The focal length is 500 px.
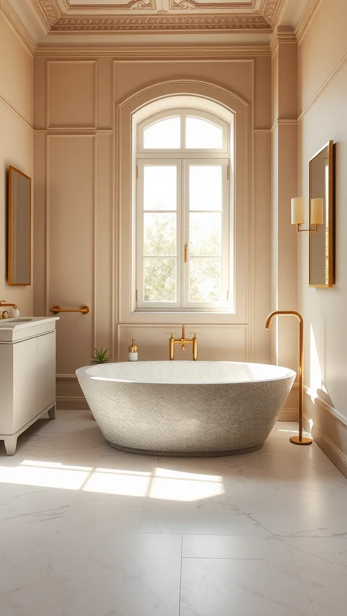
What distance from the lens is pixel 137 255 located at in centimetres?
406

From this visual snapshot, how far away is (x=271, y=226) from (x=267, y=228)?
3cm

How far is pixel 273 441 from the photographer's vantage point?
3.13 m

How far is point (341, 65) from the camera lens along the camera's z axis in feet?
8.63

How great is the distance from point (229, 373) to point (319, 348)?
717mm

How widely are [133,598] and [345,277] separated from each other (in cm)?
180

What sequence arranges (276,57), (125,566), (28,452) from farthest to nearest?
(276,57) → (28,452) → (125,566)

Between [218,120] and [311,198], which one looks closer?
[311,198]

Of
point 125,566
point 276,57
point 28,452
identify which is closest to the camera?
point 125,566

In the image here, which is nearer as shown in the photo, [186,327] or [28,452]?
[28,452]

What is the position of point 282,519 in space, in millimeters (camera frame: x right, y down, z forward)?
(439, 855, 2031)

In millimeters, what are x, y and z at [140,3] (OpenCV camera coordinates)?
(-232, -2155, 3561)

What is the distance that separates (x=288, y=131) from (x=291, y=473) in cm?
238

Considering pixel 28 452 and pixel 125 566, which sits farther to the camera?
pixel 28 452

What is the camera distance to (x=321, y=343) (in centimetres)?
304

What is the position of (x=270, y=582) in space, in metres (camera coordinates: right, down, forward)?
(0.30, 0.86, 1.57)

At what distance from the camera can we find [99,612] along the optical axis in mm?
1410

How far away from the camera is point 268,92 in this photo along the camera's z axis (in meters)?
3.86

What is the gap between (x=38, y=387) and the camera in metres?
3.24

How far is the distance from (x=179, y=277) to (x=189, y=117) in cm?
131

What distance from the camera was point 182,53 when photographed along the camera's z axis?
387 centimetres

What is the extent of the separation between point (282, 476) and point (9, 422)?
4.89ft

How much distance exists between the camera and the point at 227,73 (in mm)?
3877
